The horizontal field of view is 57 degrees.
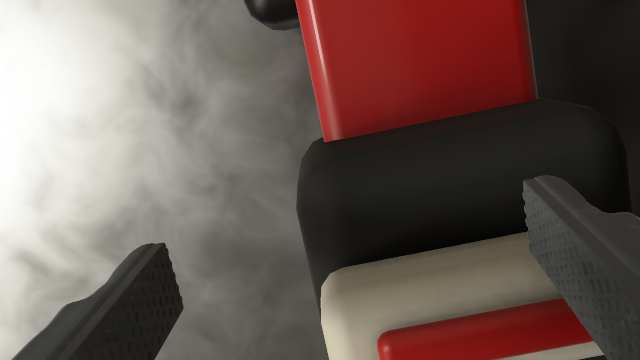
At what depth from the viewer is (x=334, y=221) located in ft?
0.730

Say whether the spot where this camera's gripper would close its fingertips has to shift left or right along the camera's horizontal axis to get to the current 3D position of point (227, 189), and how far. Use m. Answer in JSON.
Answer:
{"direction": "left", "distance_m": 0.079}

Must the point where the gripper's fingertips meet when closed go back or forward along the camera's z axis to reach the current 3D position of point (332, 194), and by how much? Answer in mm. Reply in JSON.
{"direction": "forward", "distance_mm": 38}

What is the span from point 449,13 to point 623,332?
17.3cm

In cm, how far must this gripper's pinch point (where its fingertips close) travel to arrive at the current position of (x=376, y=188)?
4.2

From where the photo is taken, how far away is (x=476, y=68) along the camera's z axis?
0.259 metres

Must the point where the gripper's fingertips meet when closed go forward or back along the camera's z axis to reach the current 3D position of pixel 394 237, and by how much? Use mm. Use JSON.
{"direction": "forward", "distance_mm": 38}

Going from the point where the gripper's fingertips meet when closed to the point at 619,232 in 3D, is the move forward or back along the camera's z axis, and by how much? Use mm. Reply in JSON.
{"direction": "back", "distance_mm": 57}

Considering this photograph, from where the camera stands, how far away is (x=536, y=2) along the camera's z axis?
0.426 m

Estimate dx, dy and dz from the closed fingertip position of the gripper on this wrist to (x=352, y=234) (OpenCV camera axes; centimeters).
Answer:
(0.4, 0.0, 3.8)

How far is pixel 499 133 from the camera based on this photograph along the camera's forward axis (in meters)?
0.223

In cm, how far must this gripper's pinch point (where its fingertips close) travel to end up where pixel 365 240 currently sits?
3.9

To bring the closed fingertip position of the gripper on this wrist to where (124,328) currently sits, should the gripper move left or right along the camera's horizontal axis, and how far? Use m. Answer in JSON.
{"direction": "left", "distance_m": 0.058}

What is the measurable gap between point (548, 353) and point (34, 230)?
400 mm

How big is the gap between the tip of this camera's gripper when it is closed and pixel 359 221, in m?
0.038

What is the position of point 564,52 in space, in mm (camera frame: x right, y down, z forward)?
(180, -94, 434)

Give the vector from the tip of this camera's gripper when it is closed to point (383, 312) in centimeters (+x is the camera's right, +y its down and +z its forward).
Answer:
(1.3, 2.2, 0.8)

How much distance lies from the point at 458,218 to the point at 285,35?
253 mm

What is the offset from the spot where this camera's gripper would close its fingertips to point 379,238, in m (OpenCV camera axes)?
(0.015, 0.001, 0.038)

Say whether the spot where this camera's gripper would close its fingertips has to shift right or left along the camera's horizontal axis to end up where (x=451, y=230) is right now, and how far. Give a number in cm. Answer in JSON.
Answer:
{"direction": "right", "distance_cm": 4.2}
